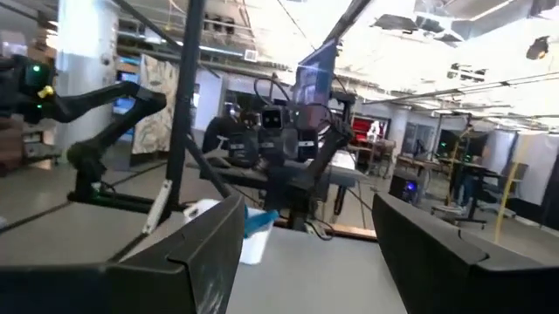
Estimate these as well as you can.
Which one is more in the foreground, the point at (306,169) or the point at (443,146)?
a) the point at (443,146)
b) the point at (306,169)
b)
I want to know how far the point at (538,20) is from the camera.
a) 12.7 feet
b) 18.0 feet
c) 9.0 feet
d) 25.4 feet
c)
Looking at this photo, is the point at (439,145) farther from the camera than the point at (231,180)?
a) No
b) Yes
b)
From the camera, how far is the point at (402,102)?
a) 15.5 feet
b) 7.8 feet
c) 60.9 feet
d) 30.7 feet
a)
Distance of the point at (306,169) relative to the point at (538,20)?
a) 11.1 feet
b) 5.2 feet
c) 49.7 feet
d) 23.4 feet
a)
